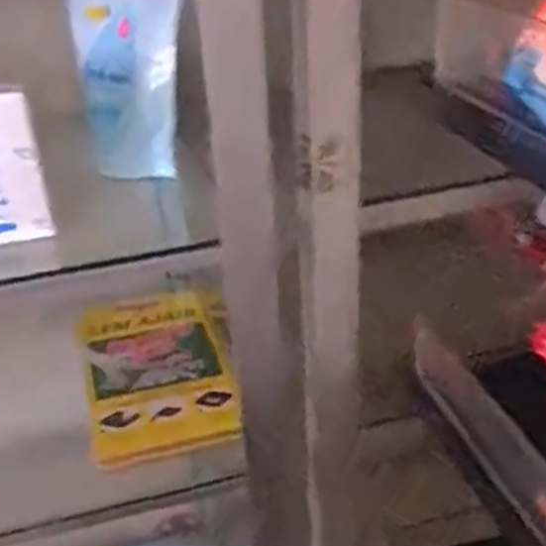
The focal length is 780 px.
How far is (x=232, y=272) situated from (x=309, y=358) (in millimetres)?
118

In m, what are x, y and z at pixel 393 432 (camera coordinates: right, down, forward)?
(0.112, 0.149, 0.720)

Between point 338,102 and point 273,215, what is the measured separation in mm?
90

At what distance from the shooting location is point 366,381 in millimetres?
672

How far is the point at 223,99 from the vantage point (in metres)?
0.49

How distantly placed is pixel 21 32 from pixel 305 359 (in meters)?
0.53

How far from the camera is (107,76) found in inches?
25.48

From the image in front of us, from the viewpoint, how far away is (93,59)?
0.65 metres

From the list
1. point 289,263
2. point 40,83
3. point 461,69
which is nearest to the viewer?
point 461,69

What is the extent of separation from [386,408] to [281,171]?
0.27 meters

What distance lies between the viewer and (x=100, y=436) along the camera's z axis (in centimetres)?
70.8

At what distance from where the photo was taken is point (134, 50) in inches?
25.65

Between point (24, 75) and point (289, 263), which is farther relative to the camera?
point (24, 75)

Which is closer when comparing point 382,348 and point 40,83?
point 382,348

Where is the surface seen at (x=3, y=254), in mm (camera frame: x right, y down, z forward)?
(-208, -14, 593)

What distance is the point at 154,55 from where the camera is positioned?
644 mm

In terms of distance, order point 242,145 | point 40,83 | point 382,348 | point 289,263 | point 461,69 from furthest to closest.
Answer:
point 40,83, point 382,348, point 289,263, point 242,145, point 461,69

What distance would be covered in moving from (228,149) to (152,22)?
0.21m

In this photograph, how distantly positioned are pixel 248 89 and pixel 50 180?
715mm

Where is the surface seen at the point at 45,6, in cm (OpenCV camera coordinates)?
(-26.3, -30.7, 89.6)

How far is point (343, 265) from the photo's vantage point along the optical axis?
2.010 feet

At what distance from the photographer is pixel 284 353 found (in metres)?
0.62
